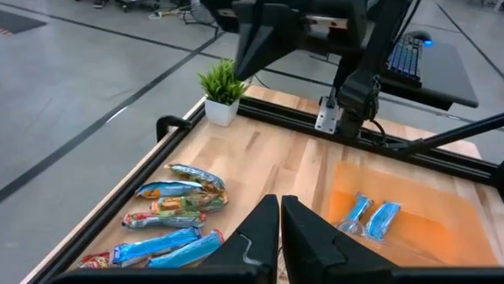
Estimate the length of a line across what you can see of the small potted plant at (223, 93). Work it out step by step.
Physical size ≈ 14.3 cm
Endpoints: (218, 62), (229, 123)
Size in the image = √((229 - 218)² + (123 - 62)²) = 62 px
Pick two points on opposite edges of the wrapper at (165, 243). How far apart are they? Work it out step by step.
Physical size ≈ 12.9 cm
Endpoints: (112, 257), (200, 235)
Size in the image = √((200 - 112)² + (257 - 235)²) = 91 px
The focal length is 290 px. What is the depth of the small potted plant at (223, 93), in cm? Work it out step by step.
Depth = focal length · physical size / size in the image = 290 · 14.3 / 62 = 66.9 cm
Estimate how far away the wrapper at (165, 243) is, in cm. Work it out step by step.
Depth = focal length · physical size / size in the image = 290 · 12.9 / 91 = 41.1 cm
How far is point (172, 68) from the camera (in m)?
2.678
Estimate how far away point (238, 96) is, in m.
0.671
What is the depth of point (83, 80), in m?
2.352
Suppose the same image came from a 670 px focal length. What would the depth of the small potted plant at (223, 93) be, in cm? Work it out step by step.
Depth = focal length · physical size / size in the image = 670 · 14.3 / 62 = 154.5 cm
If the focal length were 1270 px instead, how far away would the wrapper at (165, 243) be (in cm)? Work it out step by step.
Depth = focal length · physical size / size in the image = 1270 · 12.9 / 91 = 180.0 cm
